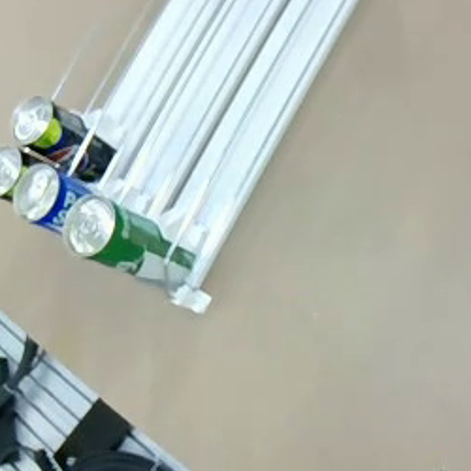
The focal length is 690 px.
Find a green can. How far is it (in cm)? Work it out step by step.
Position in the image: (108, 234)
Endpoints: (116, 268), (140, 217)
Size in the image = sqrt((140 - 116)**2 + (268 - 217)**2) = 56 px
Real size ~ 4.6 cm
Depth = focal length * real size / size in the image = 690 * 4.6 / 56 = 56.7 cm
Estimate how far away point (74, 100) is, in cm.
76.6
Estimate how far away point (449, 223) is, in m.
0.552
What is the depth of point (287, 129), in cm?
63.5
